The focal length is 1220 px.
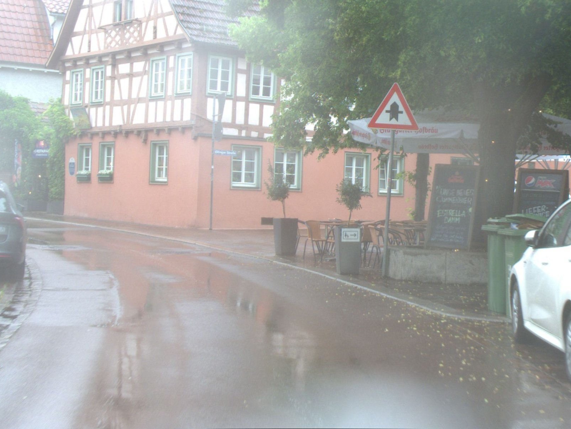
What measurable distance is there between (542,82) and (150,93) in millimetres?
21086

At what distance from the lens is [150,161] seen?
38.4 metres

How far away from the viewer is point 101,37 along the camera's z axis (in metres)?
40.8

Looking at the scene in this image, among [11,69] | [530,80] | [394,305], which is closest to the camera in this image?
[394,305]

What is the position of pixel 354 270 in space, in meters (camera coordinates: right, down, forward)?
(1.11, 0.90, 19.68)

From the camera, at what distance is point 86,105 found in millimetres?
41854

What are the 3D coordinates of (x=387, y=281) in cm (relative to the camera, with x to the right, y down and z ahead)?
(157, 102, 1880)

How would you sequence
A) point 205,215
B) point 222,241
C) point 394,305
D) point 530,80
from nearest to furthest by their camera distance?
point 394,305
point 530,80
point 222,241
point 205,215

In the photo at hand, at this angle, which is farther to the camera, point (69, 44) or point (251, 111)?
point (69, 44)

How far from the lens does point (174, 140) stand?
122 feet

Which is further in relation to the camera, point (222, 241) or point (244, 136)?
point (244, 136)

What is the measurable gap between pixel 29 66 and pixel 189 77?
15.4 m

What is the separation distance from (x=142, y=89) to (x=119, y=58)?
1.91 m

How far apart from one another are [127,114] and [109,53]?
2.33 meters

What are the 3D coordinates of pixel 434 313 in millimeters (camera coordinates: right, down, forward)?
(1751, 1155, 14330)

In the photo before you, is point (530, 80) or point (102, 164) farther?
point (102, 164)

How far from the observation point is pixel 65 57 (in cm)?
4264

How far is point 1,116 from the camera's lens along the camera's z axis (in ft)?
152

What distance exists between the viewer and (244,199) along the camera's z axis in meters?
36.2

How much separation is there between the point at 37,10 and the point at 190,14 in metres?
17.6

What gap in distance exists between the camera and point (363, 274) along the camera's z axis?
19492 millimetres

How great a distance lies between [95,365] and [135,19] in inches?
1168

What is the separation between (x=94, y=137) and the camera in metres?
41.7
